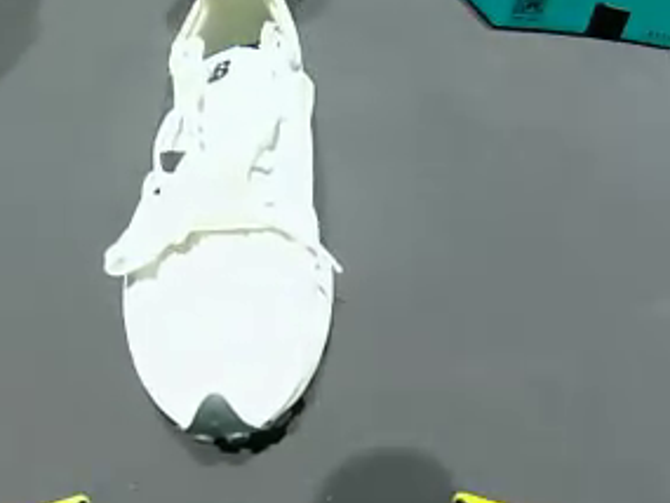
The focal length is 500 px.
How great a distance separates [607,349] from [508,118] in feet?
0.651

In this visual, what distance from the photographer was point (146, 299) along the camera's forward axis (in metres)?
0.207

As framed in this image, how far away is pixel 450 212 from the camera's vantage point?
319mm

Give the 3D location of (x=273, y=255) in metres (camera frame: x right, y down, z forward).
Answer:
(-0.026, 0.001, 0.213)

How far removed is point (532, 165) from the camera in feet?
1.151

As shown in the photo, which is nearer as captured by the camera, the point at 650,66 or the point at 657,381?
the point at 657,381

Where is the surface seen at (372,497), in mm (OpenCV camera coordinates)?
(20, 116, 218)

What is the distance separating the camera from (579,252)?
1.013ft

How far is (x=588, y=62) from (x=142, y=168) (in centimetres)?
44.4

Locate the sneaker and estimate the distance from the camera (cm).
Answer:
(226, 210), 21.4 cm

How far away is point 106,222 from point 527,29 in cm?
45.5

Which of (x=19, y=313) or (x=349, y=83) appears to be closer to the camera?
(x=19, y=313)

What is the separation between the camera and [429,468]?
0.227 metres

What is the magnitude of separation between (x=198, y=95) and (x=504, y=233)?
203mm

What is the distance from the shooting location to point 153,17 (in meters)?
0.452

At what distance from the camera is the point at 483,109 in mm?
383

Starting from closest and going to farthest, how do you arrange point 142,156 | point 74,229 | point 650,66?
1. point 74,229
2. point 142,156
3. point 650,66

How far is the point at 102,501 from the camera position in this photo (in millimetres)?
204
